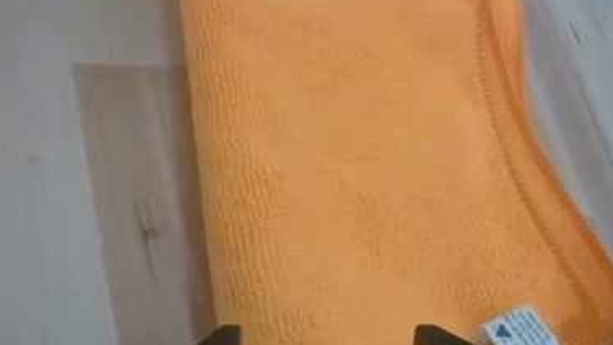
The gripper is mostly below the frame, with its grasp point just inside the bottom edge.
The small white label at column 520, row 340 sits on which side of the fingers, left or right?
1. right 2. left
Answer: 1
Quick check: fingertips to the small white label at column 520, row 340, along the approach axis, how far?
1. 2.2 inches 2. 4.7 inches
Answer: 1
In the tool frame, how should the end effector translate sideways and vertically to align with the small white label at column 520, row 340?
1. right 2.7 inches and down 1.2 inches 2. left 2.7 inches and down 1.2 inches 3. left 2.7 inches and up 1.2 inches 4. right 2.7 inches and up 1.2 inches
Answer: 1
